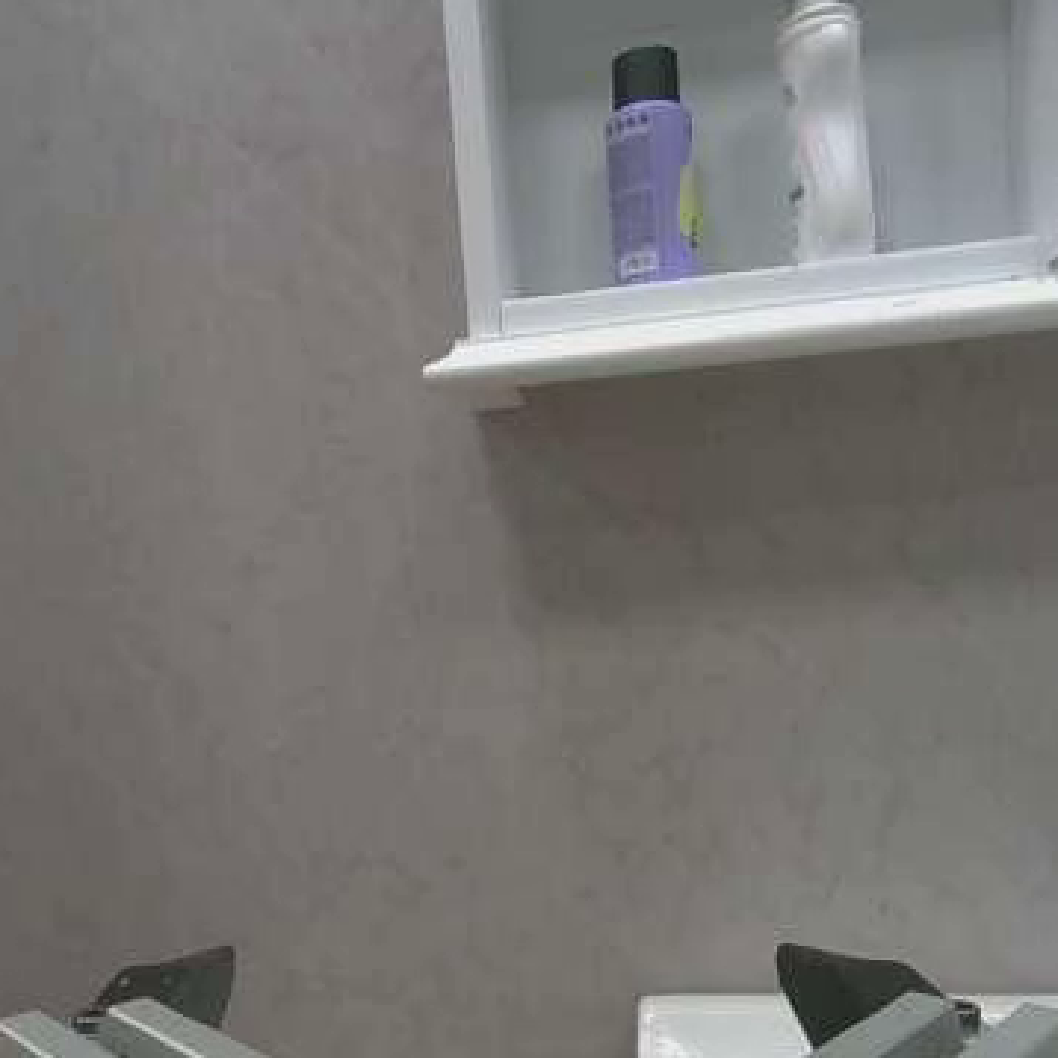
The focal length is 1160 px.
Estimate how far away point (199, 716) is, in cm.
75.8
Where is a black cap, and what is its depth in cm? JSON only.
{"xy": [651, 66], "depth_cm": 58.3}
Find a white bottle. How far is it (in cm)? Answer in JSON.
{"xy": [820, 36], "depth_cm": 54.9}
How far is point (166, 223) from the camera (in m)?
0.712
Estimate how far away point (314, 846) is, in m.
0.756
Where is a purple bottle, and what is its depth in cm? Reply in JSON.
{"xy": [651, 131], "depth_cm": 58.1}
